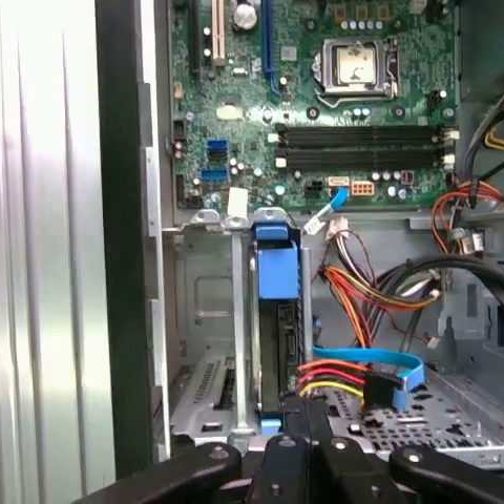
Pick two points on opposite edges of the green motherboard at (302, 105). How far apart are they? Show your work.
Real size: about 24.7 cm
Edge pixels: (172, 105), (455, 105)
Apparent size = 455 - 172 = 283 px
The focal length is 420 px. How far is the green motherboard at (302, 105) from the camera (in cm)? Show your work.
Distance from the camera = focal length * real size / apparent size = 420 * 24.7 / 283 = 36.7 cm
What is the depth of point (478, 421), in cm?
27.2
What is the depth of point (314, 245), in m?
0.374
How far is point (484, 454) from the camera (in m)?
0.220
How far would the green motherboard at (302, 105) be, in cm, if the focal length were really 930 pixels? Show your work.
Distance from the camera = focal length * real size / apparent size = 930 * 24.7 / 283 = 81.2 cm
